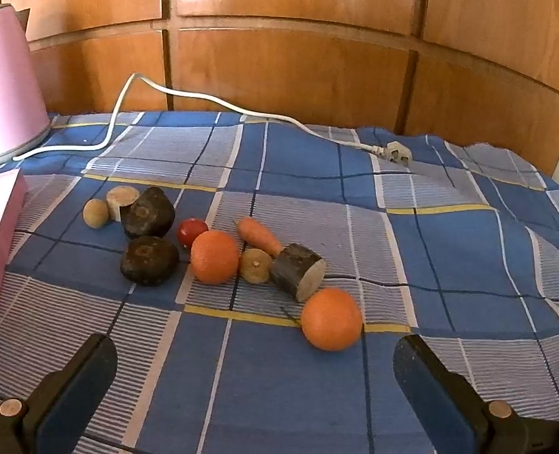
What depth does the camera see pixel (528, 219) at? About 36.7 centimetres
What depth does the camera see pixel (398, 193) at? About 35.3 centimetres
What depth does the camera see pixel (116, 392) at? About 16.3 centimetres
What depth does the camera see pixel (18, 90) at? About 34.6 centimetres
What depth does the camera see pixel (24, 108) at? About 36.6 centimetres
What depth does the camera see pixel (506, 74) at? About 44.1 centimetres
